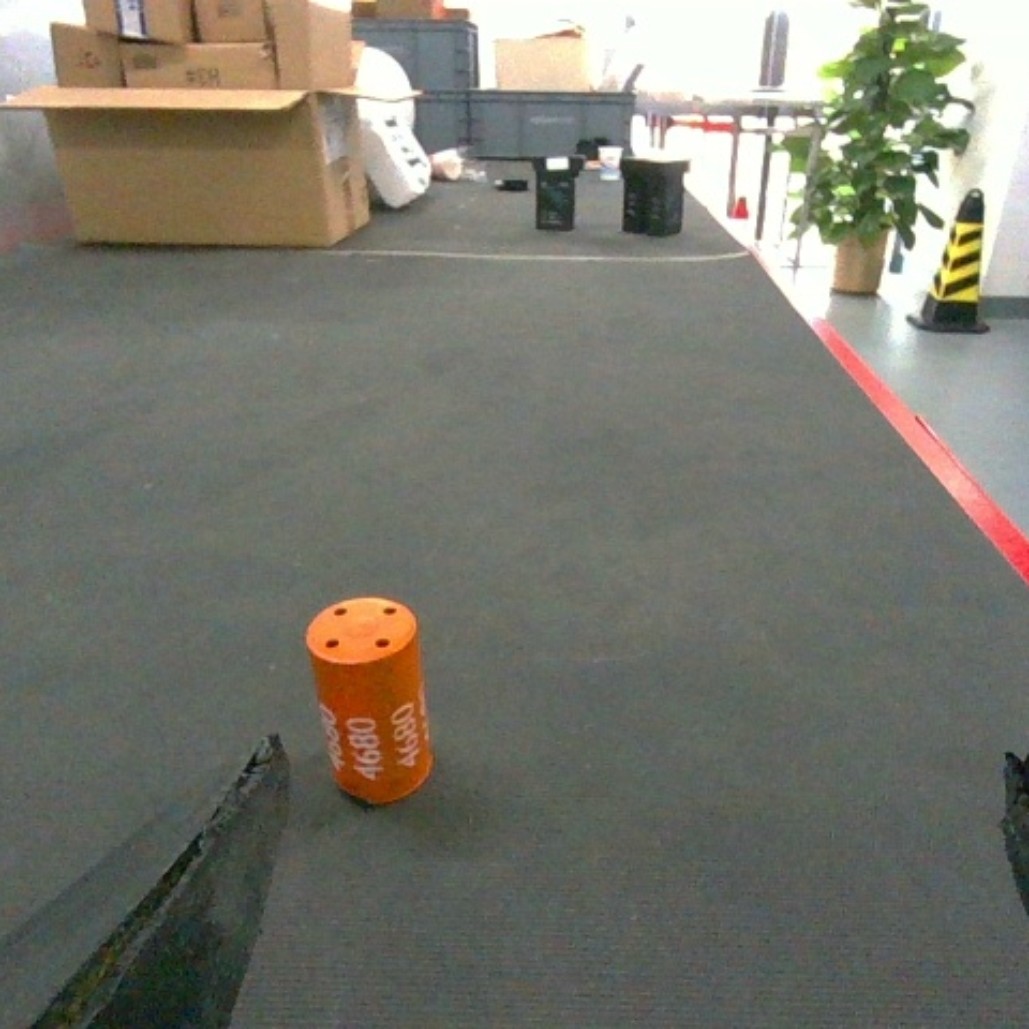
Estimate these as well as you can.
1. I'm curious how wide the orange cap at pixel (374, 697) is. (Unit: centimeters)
4.2cm
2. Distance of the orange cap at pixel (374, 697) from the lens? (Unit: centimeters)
34.1cm
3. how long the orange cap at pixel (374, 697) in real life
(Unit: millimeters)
89mm
